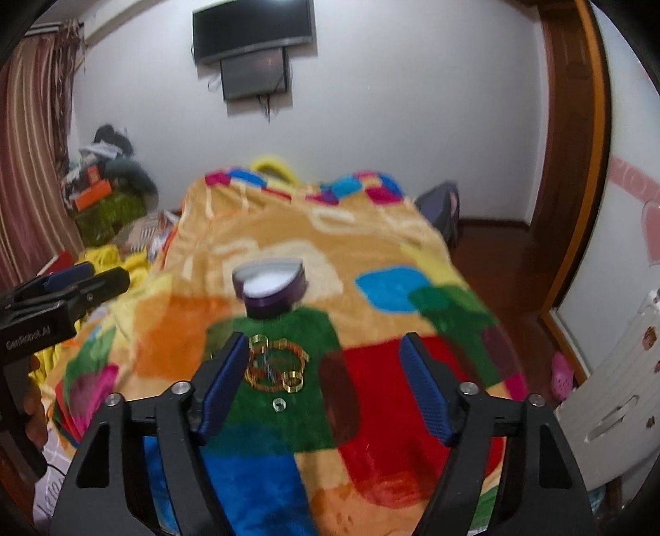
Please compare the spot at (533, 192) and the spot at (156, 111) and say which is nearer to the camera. The spot at (156, 111).
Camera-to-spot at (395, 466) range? Around 15.1 centimetres.
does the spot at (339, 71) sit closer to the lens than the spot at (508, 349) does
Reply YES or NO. NO.
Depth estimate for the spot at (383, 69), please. Around 113.1 centimetres.
